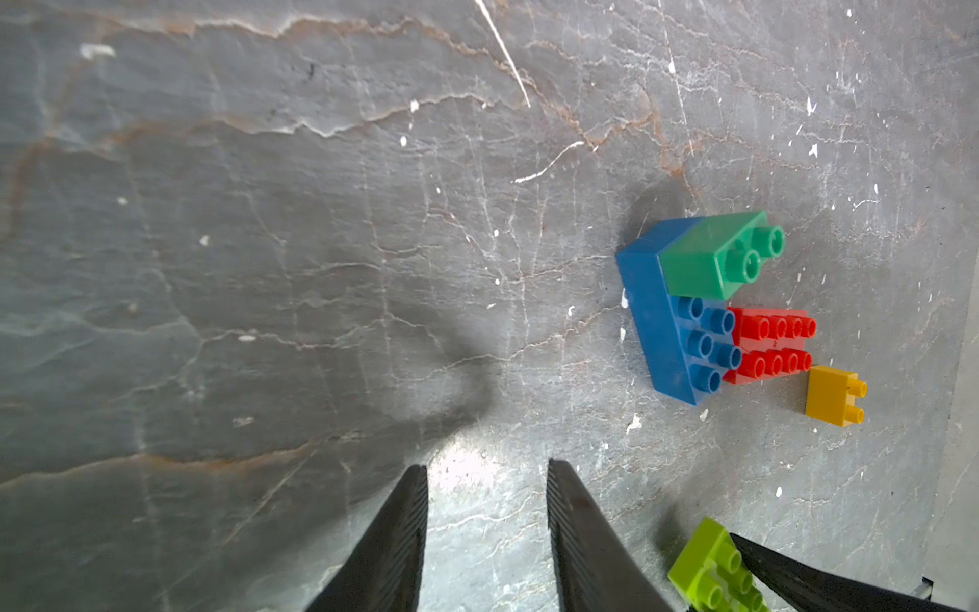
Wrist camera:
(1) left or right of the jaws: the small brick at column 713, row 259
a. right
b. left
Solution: a
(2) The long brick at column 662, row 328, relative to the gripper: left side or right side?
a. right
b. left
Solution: a
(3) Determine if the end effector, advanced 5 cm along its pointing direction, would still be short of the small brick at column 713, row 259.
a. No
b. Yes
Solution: a
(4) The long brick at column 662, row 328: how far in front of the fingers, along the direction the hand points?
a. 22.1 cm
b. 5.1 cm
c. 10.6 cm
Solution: b
